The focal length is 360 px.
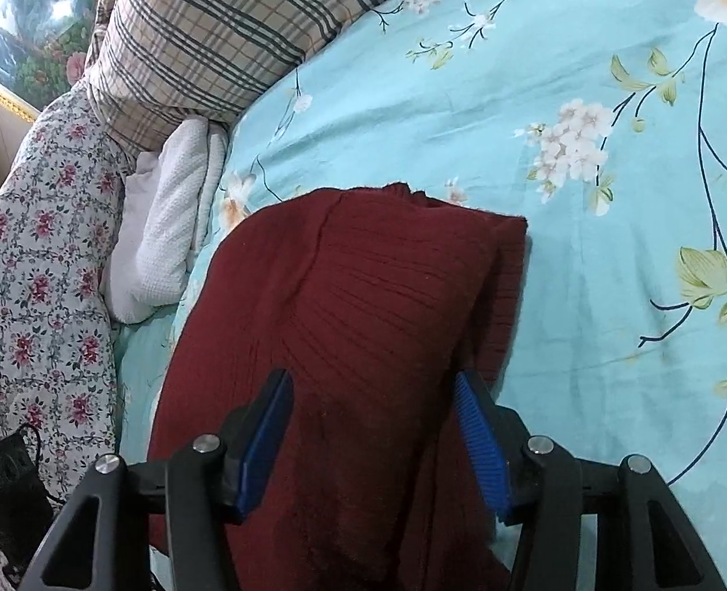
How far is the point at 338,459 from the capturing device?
0.425 ft

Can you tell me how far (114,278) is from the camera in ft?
1.797

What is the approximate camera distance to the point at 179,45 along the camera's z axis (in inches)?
14.00

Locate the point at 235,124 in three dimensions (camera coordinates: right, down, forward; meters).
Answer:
(-0.208, -0.273, 0.500)

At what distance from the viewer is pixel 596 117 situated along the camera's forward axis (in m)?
0.147

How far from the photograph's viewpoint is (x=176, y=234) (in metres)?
0.462

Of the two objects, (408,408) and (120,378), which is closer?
(408,408)

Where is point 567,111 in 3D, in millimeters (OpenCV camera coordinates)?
(118, -106, 162)

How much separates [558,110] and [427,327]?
0.153 metres

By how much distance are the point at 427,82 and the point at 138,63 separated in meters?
0.483

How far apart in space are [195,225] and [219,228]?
6.7 cm

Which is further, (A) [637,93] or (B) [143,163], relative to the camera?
(B) [143,163]

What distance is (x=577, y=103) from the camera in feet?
0.516

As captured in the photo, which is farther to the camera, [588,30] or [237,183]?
[237,183]

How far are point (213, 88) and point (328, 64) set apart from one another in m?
0.210

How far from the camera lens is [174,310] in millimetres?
482

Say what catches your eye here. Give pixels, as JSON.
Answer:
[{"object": "flowered pillow", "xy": [12, 309]}, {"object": "sweater", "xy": [376, 320]}]

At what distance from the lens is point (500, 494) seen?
68 millimetres
